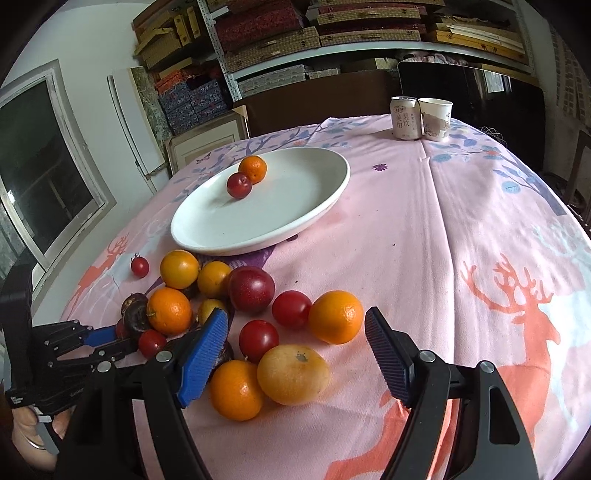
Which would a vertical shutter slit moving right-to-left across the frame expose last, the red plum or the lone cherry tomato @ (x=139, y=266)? The lone cherry tomato
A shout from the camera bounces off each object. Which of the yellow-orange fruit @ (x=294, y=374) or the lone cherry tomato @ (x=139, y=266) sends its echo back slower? The lone cherry tomato
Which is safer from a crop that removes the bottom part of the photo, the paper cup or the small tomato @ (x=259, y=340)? The paper cup
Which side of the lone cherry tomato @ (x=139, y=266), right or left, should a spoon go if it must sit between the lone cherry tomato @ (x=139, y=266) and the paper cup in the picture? Right
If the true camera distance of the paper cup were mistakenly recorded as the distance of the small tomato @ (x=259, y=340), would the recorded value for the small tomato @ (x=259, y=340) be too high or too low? Too high
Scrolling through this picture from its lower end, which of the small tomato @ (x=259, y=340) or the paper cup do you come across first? The small tomato
